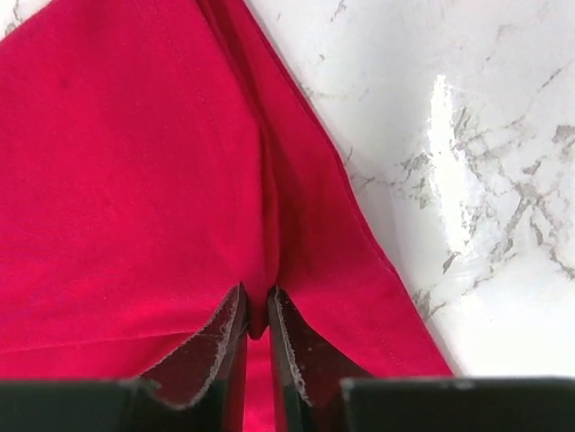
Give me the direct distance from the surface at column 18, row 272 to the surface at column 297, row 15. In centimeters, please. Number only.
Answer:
14.7
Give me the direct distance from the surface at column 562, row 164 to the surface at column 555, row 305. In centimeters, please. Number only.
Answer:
4.8
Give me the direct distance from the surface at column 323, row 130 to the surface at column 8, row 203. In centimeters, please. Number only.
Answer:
12.4
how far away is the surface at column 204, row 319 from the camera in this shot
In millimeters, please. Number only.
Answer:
111
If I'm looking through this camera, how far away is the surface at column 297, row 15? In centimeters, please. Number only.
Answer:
13.7
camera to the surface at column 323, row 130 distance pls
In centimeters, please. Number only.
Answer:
14.7
